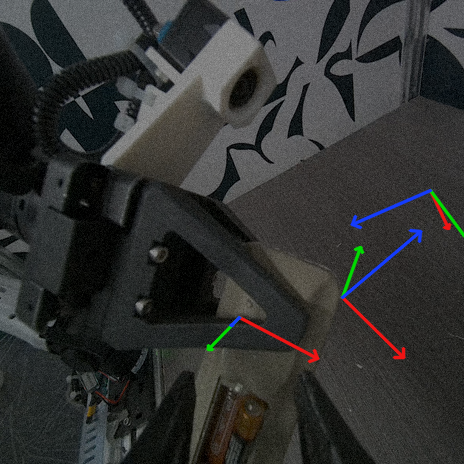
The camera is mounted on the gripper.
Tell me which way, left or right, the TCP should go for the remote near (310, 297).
Right.

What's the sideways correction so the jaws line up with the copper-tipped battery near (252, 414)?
Right 0.003 m.

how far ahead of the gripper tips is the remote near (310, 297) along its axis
Roughly 0.019 m.

